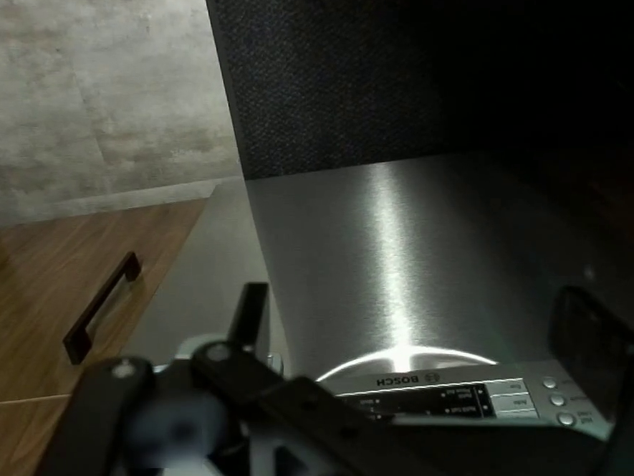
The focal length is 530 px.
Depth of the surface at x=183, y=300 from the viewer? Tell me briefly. In this image, the depth of the surface at x=183, y=300 is roughly 0.641 meters.
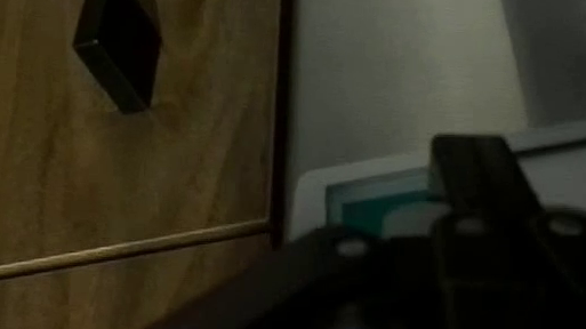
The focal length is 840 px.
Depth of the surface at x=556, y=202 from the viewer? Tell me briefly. In this image, the depth of the surface at x=556, y=202 is roughly 0.178 meters.
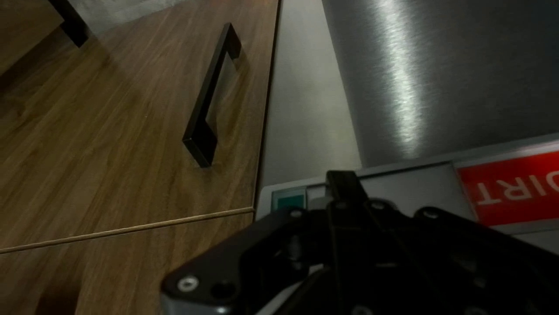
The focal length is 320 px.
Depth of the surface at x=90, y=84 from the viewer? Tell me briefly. In this image, the depth of the surface at x=90, y=84 is roughly 0.524 meters.
